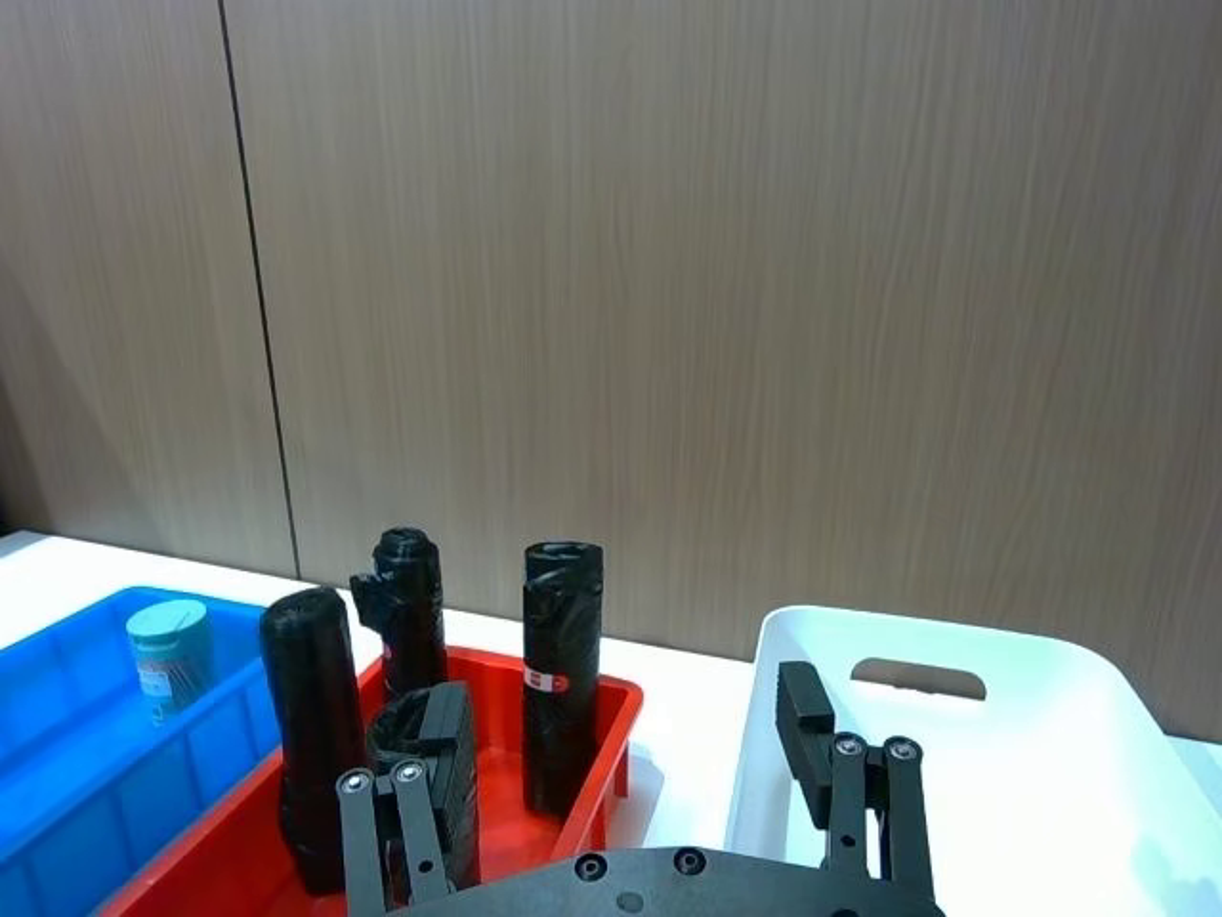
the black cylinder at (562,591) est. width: 4.2 cm
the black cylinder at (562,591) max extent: 16.2 cm
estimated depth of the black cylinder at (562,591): 41.4 cm
